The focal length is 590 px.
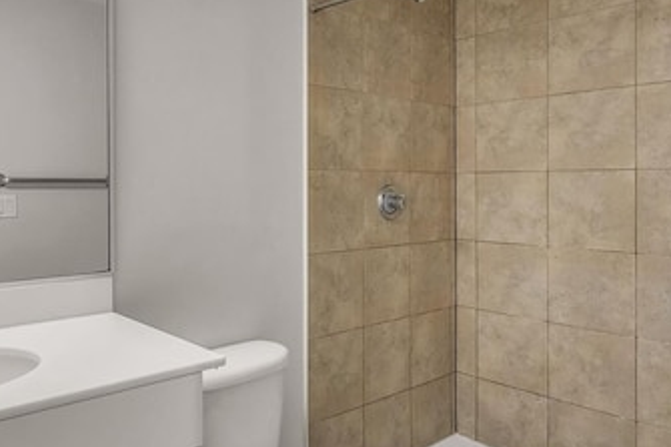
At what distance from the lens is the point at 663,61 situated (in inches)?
92.5

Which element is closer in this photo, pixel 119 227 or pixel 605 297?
pixel 119 227

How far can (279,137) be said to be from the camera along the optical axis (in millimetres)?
2077

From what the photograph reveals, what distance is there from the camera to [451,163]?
290 cm

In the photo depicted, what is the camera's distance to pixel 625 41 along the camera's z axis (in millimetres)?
2428

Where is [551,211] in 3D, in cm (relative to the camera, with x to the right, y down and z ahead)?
(87, -6, 264)

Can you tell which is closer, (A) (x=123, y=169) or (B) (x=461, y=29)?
(A) (x=123, y=169)

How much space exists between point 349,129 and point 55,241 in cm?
123

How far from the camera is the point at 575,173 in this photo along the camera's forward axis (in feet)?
8.43

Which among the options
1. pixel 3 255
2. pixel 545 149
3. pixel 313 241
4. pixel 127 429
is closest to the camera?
pixel 127 429

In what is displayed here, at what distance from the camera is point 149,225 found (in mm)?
1701

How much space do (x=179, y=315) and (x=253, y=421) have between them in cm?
38

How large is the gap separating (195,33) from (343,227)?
0.94 meters

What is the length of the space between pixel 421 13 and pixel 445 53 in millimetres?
250

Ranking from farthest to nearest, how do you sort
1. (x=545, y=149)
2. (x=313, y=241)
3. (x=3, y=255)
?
(x=545, y=149), (x=313, y=241), (x=3, y=255)

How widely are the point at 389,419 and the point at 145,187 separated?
1.51 meters

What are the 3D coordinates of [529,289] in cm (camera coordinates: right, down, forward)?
(80, 27, 273)

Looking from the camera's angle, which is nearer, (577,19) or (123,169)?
(123,169)

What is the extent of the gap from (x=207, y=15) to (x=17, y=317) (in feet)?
3.52

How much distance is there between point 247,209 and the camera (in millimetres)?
1984

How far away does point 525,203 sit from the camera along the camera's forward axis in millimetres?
2716

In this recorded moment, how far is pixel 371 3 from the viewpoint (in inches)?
94.5

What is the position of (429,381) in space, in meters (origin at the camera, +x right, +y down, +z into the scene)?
(0.40, 0.70, 2.81)
